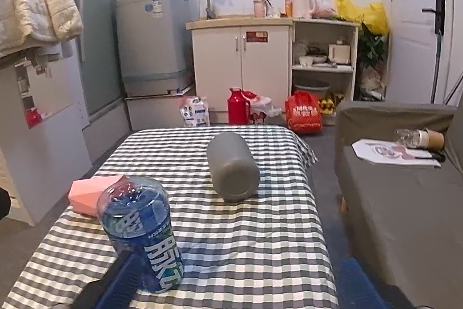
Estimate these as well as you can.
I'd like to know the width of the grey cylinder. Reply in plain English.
A grasp on the grey cylinder requires a jaw opening of about 0.065 meters.
